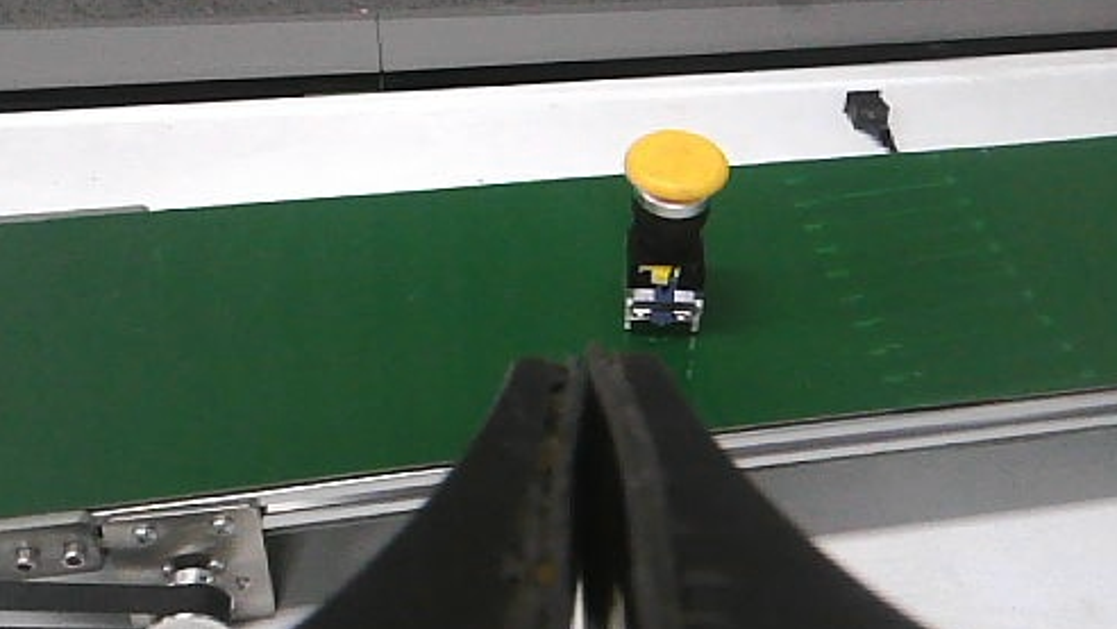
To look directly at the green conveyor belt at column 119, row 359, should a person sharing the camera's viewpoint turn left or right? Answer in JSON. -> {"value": "left"}
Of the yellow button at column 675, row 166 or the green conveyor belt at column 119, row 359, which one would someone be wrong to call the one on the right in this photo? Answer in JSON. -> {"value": "the green conveyor belt"}
